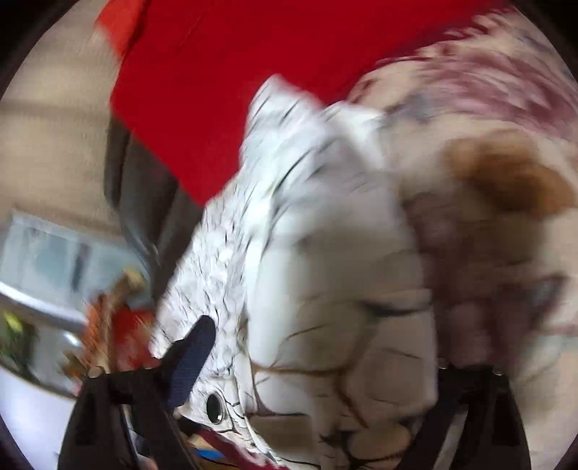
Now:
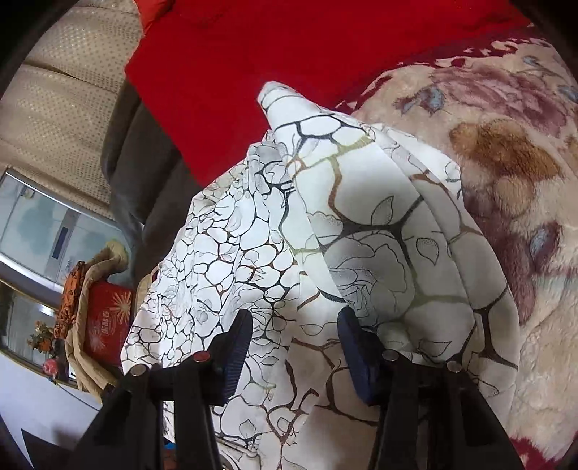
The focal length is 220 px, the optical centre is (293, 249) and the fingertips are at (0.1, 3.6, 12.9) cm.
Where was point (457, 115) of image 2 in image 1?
[451, 126]
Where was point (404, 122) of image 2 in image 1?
[391, 136]
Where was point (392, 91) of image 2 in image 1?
[378, 97]
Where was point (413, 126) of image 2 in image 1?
[400, 141]
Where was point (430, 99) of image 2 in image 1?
[421, 107]
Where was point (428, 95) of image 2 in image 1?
[417, 102]
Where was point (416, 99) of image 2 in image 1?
[405, 107]
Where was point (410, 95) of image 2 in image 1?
[398, 102]
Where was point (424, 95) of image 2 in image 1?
[413, 102]
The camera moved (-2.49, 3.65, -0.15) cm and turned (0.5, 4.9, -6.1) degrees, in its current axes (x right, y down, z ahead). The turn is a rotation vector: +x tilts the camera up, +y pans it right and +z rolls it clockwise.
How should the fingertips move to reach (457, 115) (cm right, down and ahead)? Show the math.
Same point in image 1: (451, 126)
Lens distortion: too large to triangulate
Depth: about 11.8 cm
Right of the camera: about 13.5 cm
Down from the camera: about -11.1 cm
Offset = (right, down, depth) - fingertips = (13.5, -11.1, 11.8) - (0.1, 3.6, 12.9) = (13.4, -14.7, -1.1) cm
Would the fingertips close on that exact spot? no
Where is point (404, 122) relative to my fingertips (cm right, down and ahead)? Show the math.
Same point in image 1: (391, 136)
Lens distortion: too large to triangulate
Depth: about 15.9 cm
Right of the camera: about 10.2 cm
Down from the camera: about -11.7 cm
Offset = (right, down, depth) - fingertips = (10.2, -11.7, 15.9) - (0.1, 3.6, 12.9) = (10.1, -15.3, 3.0) cm
Would the fingertips close on that exact spot? no
